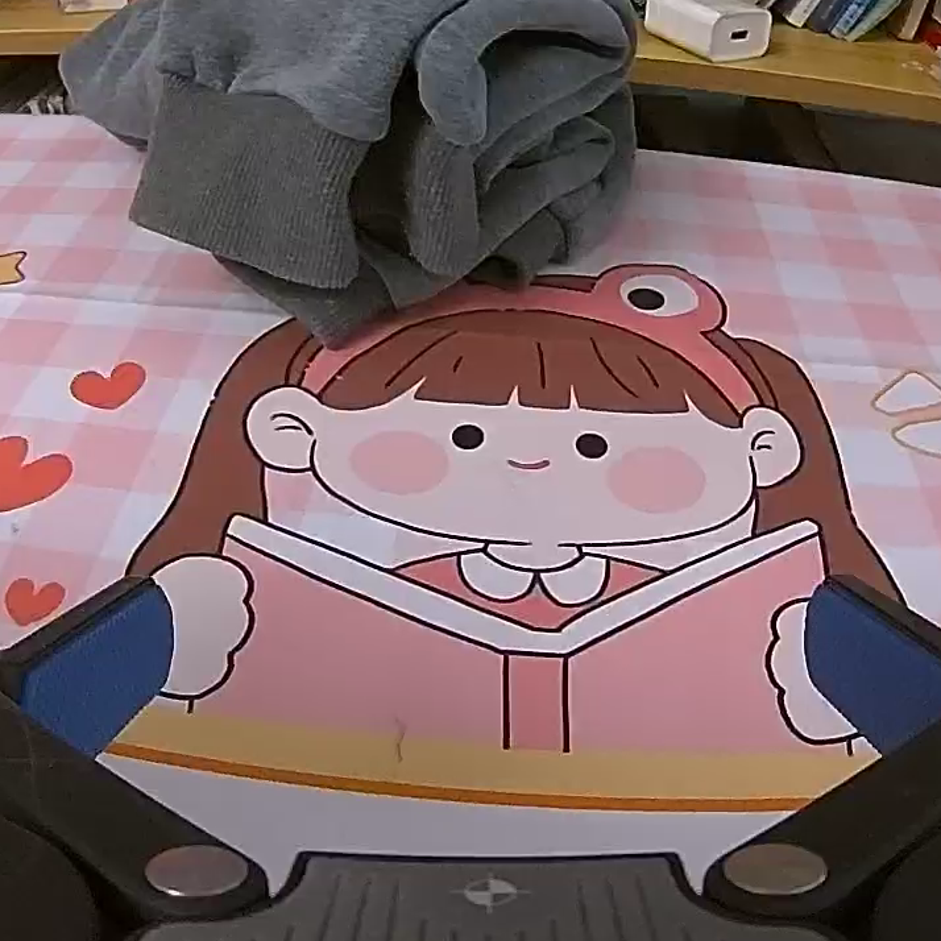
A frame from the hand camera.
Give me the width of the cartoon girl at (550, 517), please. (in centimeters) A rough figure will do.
19

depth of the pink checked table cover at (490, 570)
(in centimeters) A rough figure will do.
25

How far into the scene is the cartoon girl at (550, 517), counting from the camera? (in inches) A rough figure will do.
11

